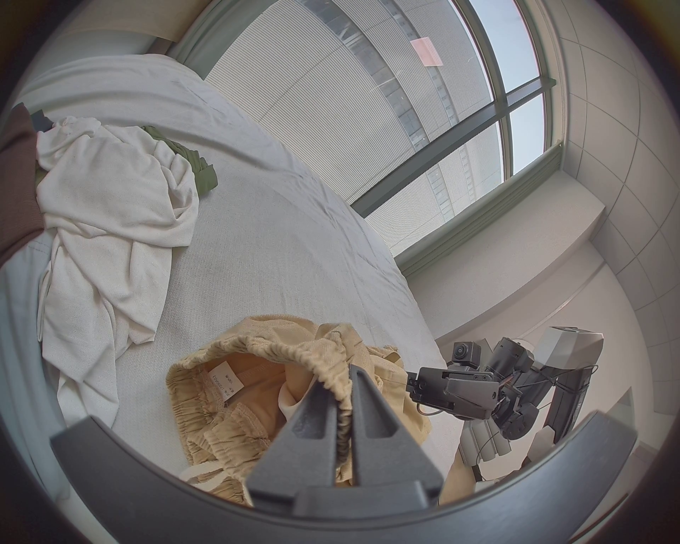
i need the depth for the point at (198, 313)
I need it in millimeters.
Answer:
149 millimeters
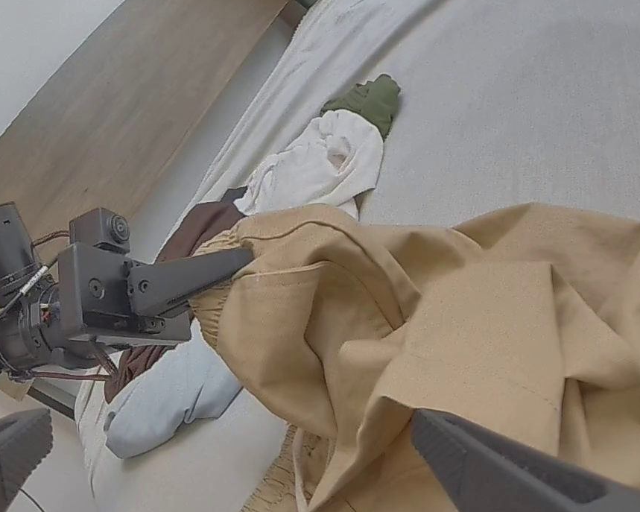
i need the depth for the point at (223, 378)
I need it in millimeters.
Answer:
366 millimeters
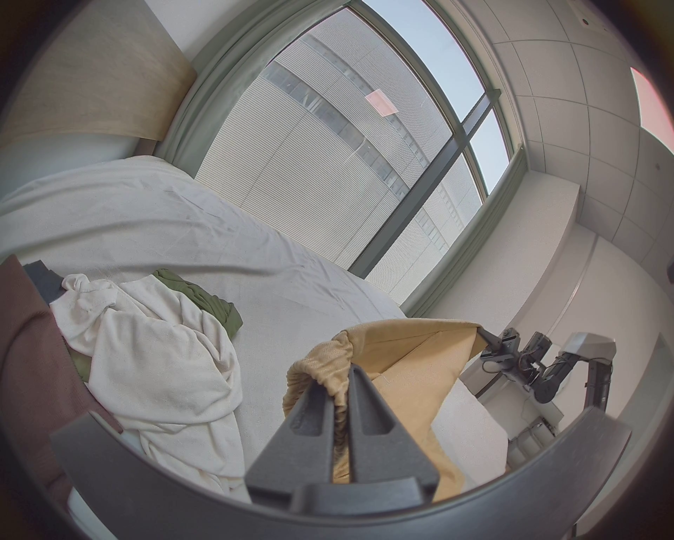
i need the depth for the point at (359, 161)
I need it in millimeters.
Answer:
1180 millimeters
